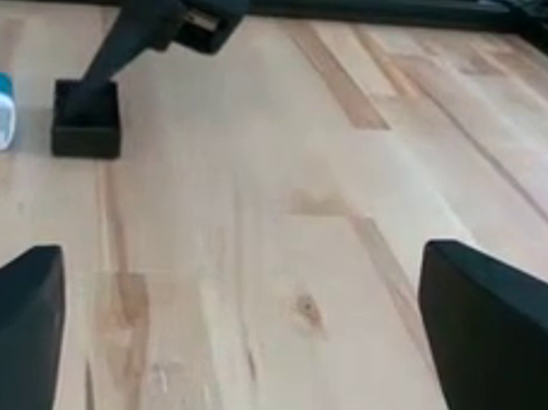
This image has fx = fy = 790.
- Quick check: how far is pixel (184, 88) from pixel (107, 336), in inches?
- Close to 9.1 inches.
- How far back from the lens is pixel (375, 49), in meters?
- The camera is 0.589 meters from pixel (375, 49).
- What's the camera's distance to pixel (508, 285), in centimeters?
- I'd estimate 9.3 centimeters.
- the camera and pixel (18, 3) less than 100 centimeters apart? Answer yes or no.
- yes
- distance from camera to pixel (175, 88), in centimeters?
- It's roughly 47.0 centimeters from the lens.
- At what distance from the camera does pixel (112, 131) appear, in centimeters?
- Estimated at 37.8 centimeters.
